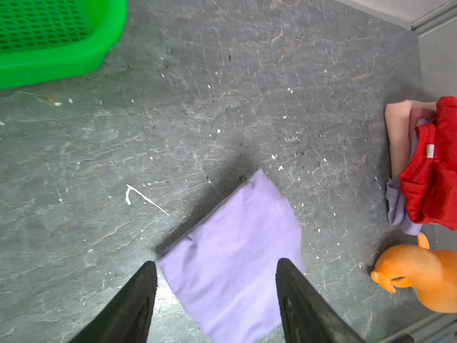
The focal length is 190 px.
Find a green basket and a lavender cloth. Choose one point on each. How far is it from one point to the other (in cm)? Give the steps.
Green basket: pixel (12, 43), depth ≈ 22.2 cm
Lavender cloth: pixel (218, 268), depth ≈ 25.0 cm
Gap across the image ≈ 35.1 cm
Depth gap = 25.0 − 22.2 = 2.8 cm
Straight-line distance = √(gap across the image² + depth gap²) = √(35.1² + 2.8²) = 35.2 cm
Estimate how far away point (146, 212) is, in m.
0.266
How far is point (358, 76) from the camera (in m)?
0.442
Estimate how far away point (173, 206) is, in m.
0.279
